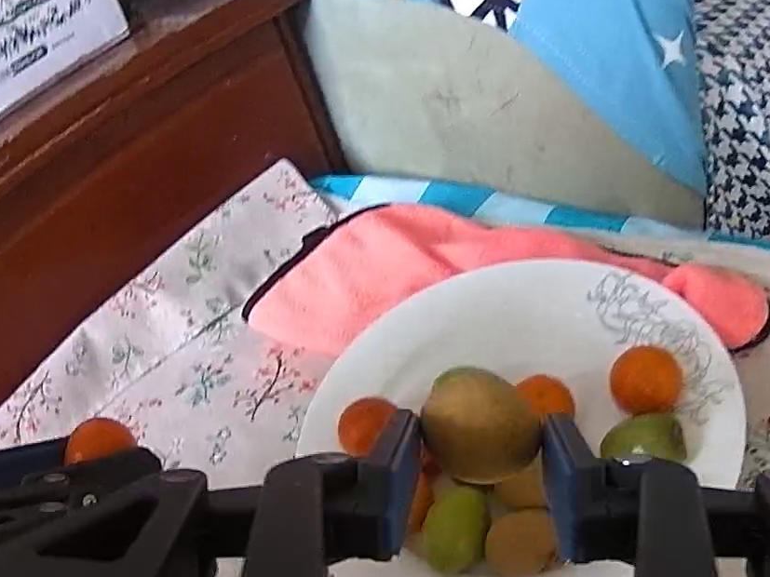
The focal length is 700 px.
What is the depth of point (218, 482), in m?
0.33
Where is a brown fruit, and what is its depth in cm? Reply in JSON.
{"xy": [520, 540], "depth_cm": 24.5}
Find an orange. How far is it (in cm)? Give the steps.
Position in the image: (644, 376)
Endpoints: (609, 380), (682, 380)
Span in the image = 682 - 609 = 73 px
True span ≈ 3.2 cm
Distance from the camera = focal length × true span / span in the image = 700 × 3.2 / 73 = 30.7 cm
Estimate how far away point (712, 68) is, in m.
0.43
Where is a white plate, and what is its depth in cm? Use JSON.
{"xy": [515, 321], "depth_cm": 35.5}
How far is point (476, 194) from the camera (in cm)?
50.4
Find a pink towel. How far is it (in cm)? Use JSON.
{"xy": [359, 266], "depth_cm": 40.6}
